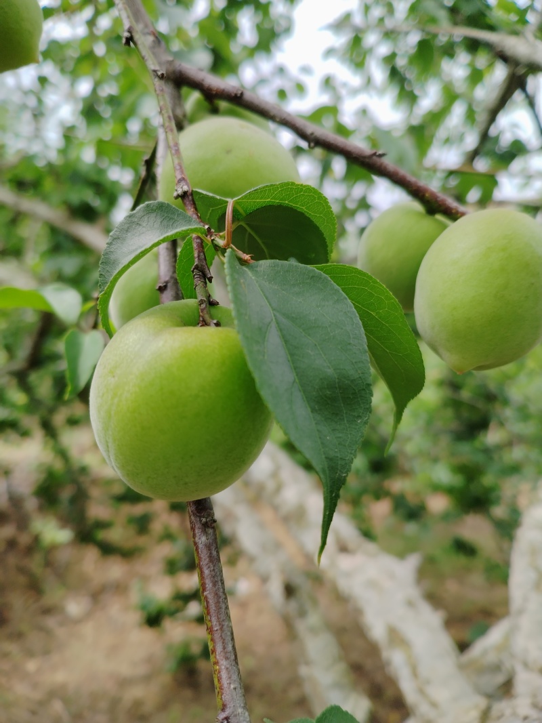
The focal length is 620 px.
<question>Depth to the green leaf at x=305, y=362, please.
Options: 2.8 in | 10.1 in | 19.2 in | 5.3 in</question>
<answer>5.3 in</answer>
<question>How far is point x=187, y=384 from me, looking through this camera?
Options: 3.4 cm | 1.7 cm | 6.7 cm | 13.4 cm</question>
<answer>13.4 cm</answer>
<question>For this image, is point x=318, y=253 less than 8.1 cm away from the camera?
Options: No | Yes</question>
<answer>No</answer>
